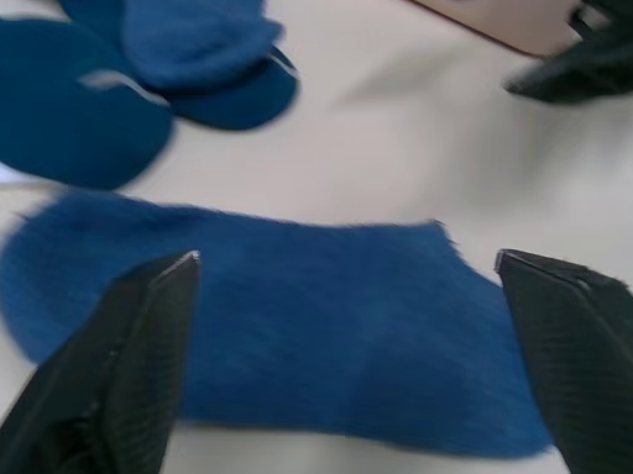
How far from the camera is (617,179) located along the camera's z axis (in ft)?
0.845

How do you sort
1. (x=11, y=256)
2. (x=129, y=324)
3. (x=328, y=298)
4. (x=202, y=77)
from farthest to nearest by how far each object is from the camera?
(x=202, y=77)
(x=328, y=298)
(x=11, y=256)
(x=129, y=324)

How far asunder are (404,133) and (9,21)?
7.45 inches

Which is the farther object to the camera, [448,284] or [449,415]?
[448,284]

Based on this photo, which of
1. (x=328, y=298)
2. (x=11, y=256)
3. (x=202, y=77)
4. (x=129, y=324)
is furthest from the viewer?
(x=202, y=77)

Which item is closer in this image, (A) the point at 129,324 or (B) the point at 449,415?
(A) the point at 129,324

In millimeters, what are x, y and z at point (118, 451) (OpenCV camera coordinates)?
(-25, 27, 62)

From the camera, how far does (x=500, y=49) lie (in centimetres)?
33.5

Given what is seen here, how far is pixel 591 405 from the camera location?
0.234 ft

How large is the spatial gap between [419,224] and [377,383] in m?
0.080

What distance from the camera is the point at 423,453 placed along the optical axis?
0.473 feet

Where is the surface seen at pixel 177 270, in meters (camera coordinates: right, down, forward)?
(-0.025, 0.006, 0.087)

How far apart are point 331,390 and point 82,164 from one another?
0.120 m

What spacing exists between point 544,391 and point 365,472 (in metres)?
0.070

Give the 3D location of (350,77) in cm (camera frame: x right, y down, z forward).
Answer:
(1.9, -9.0, 27.2)

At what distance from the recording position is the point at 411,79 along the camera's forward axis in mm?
283

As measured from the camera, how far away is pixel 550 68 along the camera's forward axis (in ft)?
0.502

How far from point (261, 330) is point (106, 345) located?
0.287 ft

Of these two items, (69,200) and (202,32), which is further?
(202,32)

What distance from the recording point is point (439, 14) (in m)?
0.356

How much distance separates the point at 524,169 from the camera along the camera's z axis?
245mm

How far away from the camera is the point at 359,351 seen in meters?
0.152

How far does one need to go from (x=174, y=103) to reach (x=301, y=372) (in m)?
0.137
